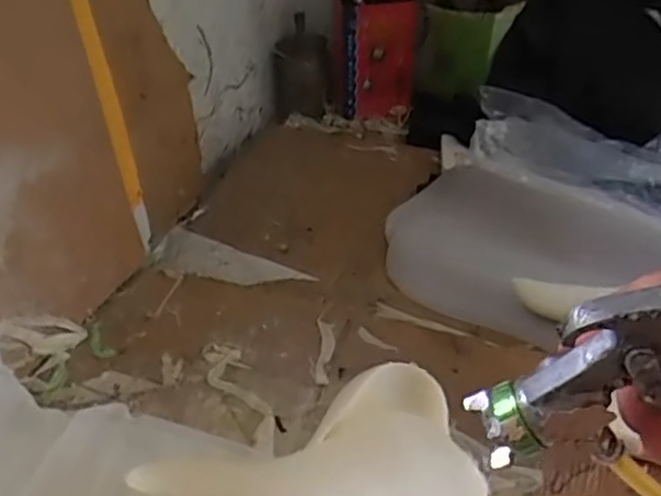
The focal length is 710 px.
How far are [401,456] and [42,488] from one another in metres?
0.370

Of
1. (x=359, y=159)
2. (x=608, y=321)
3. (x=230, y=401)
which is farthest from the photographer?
(x=359, y=159)

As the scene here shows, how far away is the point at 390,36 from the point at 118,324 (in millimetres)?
598

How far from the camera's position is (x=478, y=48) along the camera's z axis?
1145mm

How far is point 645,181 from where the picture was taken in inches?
33.82

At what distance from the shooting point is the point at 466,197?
0.910 m

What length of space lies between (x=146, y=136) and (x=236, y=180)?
0.696ft

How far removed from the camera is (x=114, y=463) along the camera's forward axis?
2.220 ft

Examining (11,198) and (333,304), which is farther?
(333,304)

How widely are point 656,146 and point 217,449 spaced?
2.353 feet

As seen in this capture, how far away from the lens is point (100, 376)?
75.0 cm

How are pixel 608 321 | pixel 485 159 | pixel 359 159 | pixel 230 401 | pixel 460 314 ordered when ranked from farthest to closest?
pixel 359 159 > pixel 485 159 > pixel 460 314 > pixel 230 401 > pixel 608 321

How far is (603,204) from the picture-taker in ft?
2.883

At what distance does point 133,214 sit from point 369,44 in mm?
476

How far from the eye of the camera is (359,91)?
1133 mm

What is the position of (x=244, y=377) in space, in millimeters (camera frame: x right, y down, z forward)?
(-91, 138, 746)

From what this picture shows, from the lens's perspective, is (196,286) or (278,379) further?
(196,286)

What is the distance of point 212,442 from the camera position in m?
0.683

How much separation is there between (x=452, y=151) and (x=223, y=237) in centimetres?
36.6

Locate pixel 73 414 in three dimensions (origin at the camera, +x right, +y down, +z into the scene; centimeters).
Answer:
(-25.9, 16.9, 70.5)

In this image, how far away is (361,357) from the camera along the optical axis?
764 mm

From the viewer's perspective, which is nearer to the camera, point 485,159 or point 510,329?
point 510,329

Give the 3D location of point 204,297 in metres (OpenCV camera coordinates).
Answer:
(-0.150, 0.059, 0.838)
